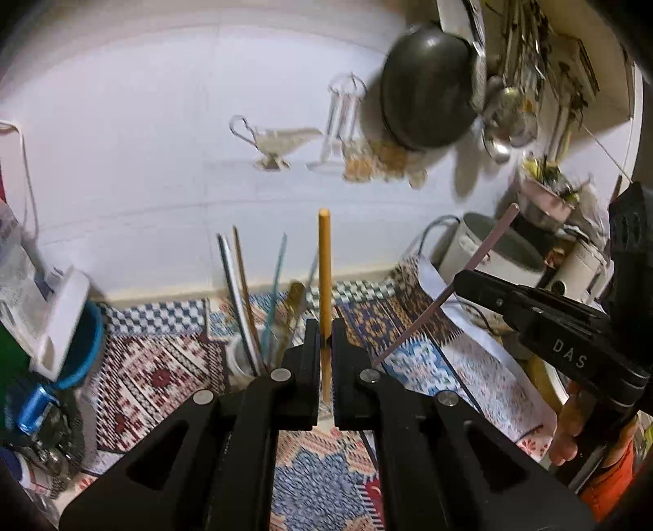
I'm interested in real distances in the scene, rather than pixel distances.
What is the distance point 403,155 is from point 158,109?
1.309ft

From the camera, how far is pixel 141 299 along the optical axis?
1.179 feet

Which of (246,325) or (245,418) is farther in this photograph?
(246,325)

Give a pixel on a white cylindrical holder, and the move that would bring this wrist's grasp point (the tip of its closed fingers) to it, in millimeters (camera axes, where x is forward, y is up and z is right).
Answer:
(241, 360), offset (157, -87, -107)

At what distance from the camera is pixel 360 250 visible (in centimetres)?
51.6

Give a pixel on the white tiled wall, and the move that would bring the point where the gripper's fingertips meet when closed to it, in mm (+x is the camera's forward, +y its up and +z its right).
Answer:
(143, 143), offset (107, 194, -243)

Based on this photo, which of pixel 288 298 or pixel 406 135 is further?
pixel 406 135

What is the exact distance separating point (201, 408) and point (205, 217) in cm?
34.1

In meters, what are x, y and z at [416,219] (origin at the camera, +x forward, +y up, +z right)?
(0.521, 0.097, 0.197)

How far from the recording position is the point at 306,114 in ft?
1.01

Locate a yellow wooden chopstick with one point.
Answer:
[325,269]

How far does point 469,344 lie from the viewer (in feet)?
1.29

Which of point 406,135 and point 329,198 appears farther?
point 329,198

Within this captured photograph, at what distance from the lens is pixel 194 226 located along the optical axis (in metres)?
0.35

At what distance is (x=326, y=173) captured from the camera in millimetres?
380

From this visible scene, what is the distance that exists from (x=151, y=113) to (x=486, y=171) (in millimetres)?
697

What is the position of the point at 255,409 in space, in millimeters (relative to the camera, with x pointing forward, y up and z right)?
(63, -43, -21)

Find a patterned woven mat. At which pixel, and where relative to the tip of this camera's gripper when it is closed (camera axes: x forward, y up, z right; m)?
[163,367], offset (0.179, -0.130, -0.258)

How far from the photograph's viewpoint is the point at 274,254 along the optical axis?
440 mm

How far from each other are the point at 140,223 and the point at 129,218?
20 mm

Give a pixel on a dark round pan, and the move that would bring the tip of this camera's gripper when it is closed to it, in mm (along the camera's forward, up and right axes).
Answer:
[427, 85], offset (127, 276, 137)

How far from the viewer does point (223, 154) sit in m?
0.30
